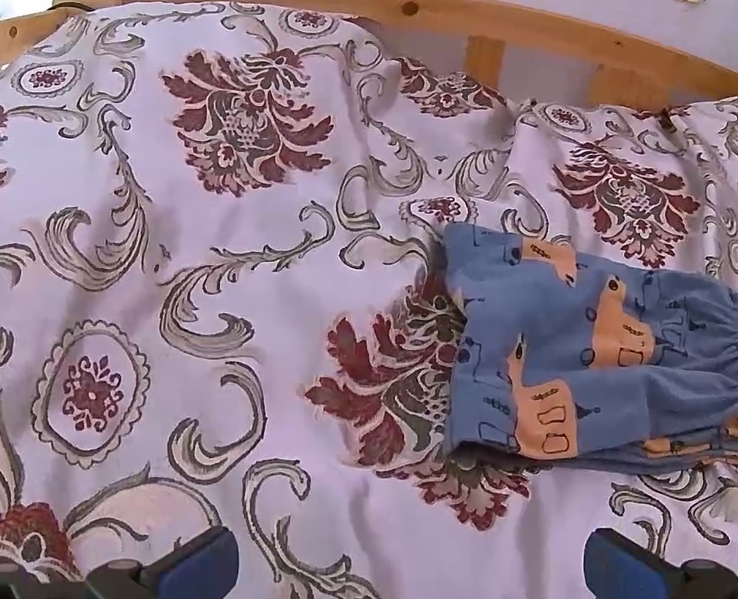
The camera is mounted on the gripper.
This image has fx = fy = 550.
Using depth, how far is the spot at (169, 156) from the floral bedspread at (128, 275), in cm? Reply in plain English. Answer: They're about 12.8 cm apart.
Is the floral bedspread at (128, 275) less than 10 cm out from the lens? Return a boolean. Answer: false
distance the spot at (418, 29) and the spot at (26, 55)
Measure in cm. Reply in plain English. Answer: 47.4 cm or so.
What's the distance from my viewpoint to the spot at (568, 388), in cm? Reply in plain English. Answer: The depth is 27.8 cm.
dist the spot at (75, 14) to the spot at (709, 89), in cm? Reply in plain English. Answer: Looks like 88.0 cm.
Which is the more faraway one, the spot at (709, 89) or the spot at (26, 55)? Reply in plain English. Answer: My answer is the spot at (709, 89).
